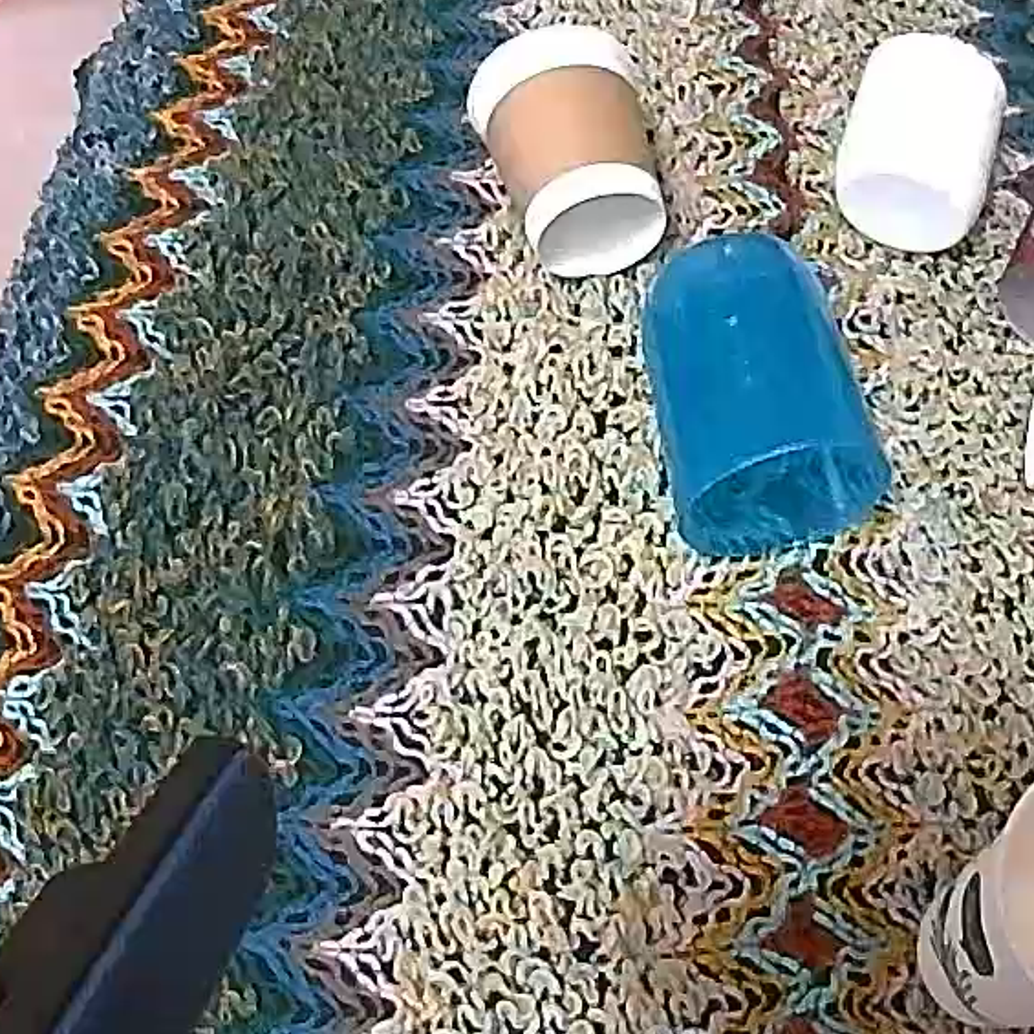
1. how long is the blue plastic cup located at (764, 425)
10.6 cm.
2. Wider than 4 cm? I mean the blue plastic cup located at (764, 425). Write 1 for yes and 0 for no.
1
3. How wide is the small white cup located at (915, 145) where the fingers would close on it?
6.1 cm.
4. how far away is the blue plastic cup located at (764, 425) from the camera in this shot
33.4 cm.
